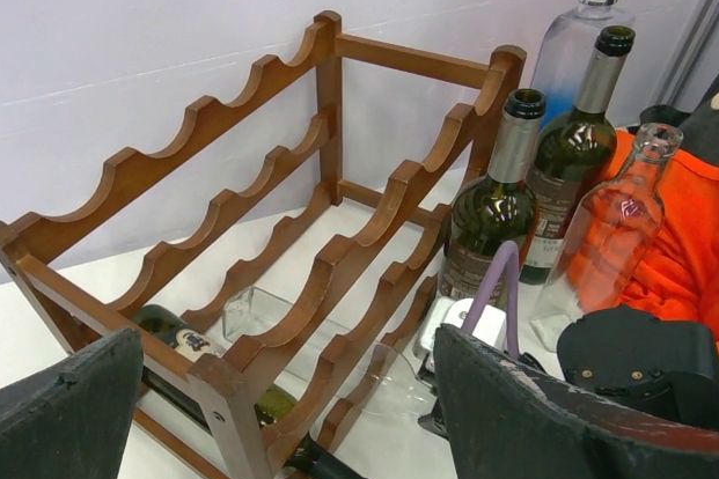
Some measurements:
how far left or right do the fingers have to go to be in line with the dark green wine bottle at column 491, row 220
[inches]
6.8 in to the right.
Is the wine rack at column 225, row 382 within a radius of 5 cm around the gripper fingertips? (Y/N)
N.
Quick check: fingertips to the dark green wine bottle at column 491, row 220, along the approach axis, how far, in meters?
0.222 m.
